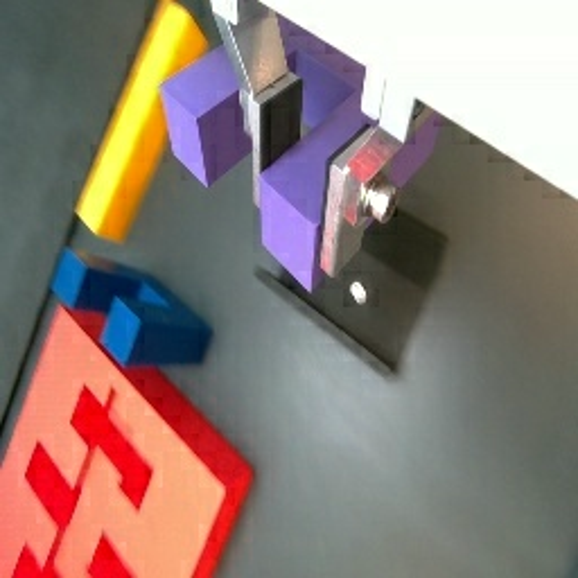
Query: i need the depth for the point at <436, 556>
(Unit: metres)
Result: Estimated at 0.264 metres.
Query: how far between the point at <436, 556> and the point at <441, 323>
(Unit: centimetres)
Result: Best guess: 13.2 centimetres.
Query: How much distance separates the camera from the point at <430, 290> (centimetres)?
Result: The camera is 28.4 centimetres from the point at <430, 290>.
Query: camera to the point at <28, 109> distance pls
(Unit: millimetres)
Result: Depth: 395 millimetres.
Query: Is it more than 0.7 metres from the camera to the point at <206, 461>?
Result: no
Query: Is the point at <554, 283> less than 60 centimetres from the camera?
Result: yes
